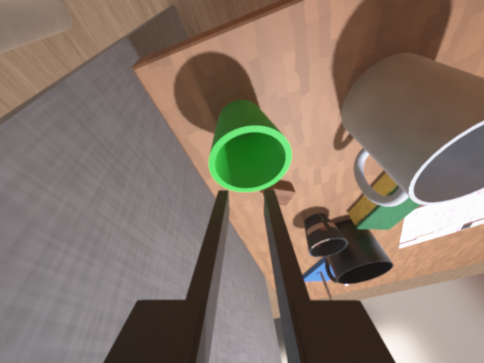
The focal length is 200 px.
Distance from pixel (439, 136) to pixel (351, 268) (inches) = 10.2
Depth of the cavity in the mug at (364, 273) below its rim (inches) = 3.0
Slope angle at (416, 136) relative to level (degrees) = 90
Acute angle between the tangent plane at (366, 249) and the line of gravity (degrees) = 1
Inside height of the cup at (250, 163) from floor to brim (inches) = 2.5
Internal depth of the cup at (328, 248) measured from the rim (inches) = 2.0
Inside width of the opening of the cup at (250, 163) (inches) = 2.3
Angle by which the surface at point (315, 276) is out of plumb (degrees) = 88
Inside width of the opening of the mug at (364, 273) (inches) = 3.6
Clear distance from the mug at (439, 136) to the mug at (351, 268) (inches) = 6.0
